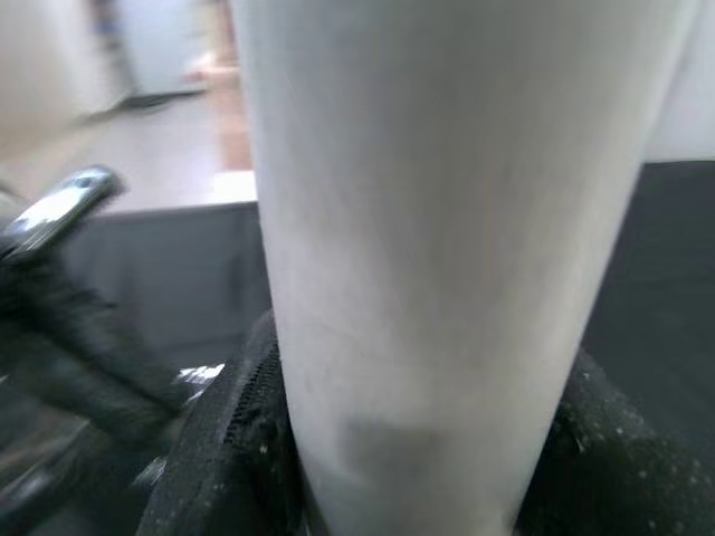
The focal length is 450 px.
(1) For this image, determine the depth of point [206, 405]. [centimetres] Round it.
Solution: 7 cm
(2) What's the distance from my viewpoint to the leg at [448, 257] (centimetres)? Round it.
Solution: 5 cm
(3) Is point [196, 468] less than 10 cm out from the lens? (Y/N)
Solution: Y
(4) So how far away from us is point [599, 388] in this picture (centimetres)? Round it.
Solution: 6 cm
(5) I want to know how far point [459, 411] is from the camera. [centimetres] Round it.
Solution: 5 cm
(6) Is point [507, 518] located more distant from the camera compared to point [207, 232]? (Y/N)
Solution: N
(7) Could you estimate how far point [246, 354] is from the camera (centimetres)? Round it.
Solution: 7 cm
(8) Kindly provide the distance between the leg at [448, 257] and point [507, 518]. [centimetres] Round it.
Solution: 4 cm
